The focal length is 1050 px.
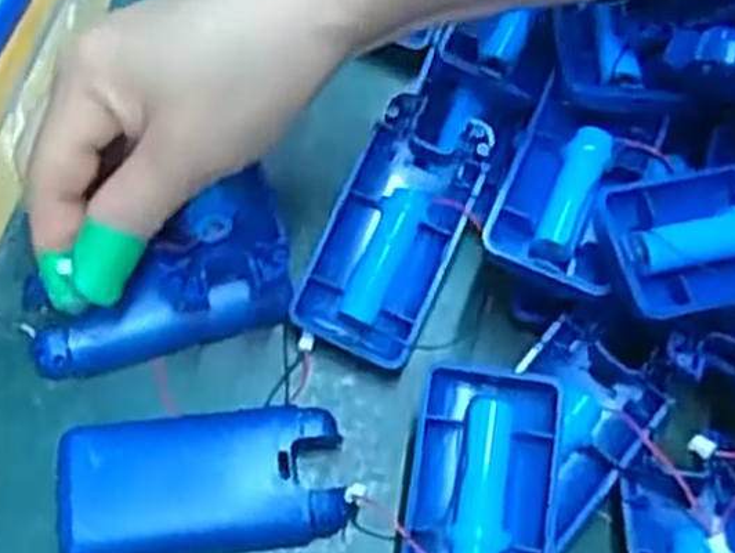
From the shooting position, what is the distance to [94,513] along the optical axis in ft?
1.138

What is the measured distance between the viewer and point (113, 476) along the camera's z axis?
0.351 meters

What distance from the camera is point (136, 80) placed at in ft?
1.004

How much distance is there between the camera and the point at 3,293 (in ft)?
1.263

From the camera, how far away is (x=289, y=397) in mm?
380

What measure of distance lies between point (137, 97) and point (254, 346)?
115 millimetres

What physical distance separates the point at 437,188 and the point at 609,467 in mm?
112

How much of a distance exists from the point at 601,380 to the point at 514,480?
56 mm

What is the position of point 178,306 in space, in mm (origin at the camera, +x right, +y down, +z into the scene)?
(-67, 10, 374)

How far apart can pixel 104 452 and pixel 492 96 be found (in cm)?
19.5

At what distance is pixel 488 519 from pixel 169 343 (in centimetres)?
12.3

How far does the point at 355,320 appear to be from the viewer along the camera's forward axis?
0.383 metres

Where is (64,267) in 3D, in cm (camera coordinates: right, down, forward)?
(-9.7, -0.3, 33.3)

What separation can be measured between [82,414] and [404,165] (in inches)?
5.77

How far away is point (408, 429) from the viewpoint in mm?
383

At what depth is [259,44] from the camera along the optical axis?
306 mm

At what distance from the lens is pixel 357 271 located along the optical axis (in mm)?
388

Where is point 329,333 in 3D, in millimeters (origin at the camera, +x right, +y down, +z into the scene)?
(-14, 19, 383)
